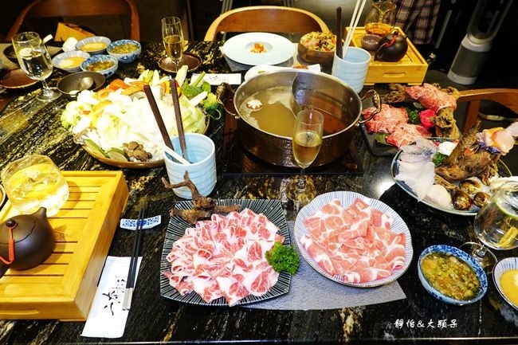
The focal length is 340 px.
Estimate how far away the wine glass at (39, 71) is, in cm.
100.3
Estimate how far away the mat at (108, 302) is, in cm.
58.5
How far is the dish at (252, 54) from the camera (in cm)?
122.3
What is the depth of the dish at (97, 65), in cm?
107.6
